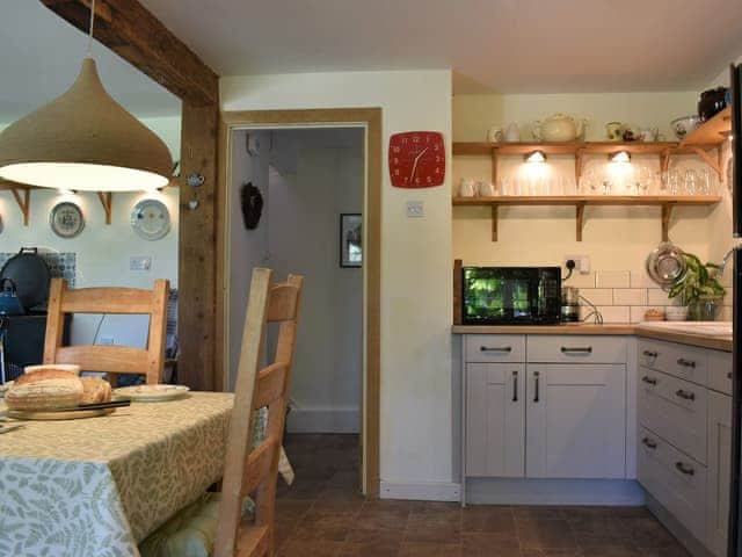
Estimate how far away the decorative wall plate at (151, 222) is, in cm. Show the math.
Endpoints: (150, 198), (150, 241)
True span ≈ 30.1 cm
Span in pixels = 241 − 198 = 43 px
Focal length ≈ 610 px
Distance = focal length × true span / span in pixels = 610 × 30.1 / 43 = 427.0 cm
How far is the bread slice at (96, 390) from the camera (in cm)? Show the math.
Endpoints: (83, 390), (111, 390)
True span ≈ 7.3 cm
Span in pixels = 111 − 83 = 28 px
Distance = focal length × true span / span in pixels = 610 × 7.3 / 28 = 159.0 cm
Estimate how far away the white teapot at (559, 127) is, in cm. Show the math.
Endpoints: (533, 128), (585, 126)
True span ≈ 28.1 cm
Span in pixels = √((585 − 533)² + (128 − 126)²) = 52 px
Distance = focal length × true span / span in pixels = 610 × 28.1 / 52 = 329.6 cm
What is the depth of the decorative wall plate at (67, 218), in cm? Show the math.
Endpoints: (67, 201), (67, 239)
True span ≈ 27.3 cm
Span in pixels = 239 − 201 = 38 px
Distance = focal length × true span / span in pixels = 610 × 27.3 / 38 = 438.2 cm
